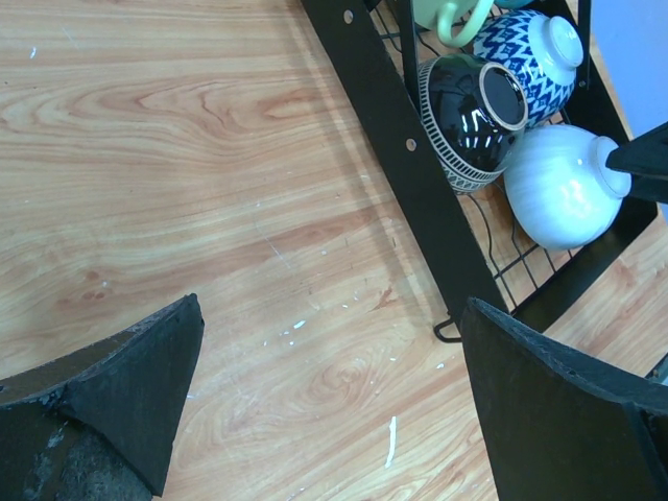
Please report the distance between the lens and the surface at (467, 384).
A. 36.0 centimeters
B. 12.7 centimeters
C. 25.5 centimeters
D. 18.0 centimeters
A.
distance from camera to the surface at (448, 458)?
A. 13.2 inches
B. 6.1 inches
A.
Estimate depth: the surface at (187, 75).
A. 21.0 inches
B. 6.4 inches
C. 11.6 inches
C.
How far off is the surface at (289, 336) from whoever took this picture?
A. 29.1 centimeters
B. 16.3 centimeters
A.
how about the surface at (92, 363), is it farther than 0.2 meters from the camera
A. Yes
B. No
B.
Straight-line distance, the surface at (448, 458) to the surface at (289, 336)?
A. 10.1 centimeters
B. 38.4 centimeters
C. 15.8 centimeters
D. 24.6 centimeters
C.
